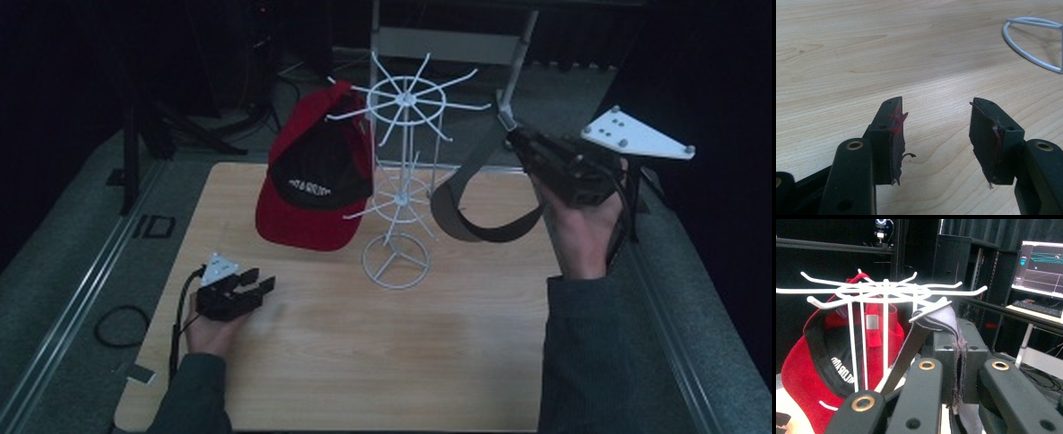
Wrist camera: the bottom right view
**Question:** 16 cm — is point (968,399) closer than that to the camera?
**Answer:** yep

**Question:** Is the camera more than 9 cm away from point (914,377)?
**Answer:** nope

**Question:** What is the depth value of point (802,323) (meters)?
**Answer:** 1.323 m

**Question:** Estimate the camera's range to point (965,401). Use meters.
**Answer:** 0.082 m

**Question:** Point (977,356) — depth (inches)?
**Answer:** 3.0 in

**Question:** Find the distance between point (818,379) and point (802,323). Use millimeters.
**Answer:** 1099 mm

